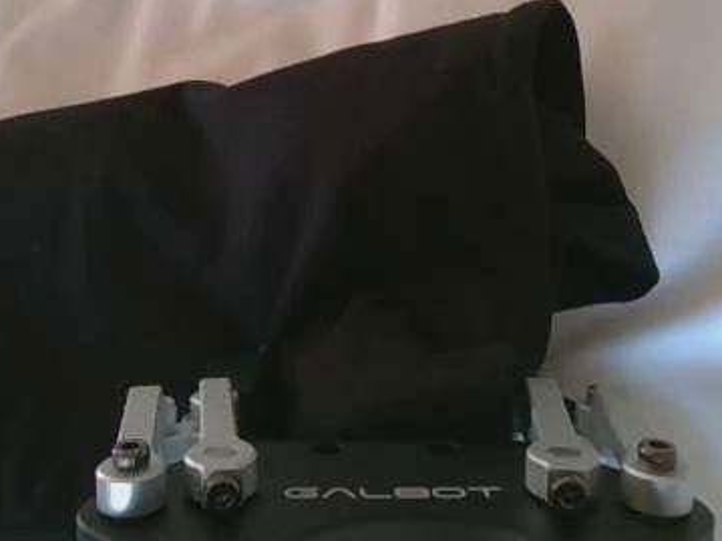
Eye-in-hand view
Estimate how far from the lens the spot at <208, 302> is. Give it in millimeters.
226
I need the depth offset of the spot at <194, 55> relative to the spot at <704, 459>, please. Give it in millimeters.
139
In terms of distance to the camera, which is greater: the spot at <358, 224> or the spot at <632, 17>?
spot at <632, 17>
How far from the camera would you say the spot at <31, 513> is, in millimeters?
211
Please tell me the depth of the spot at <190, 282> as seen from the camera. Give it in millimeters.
229
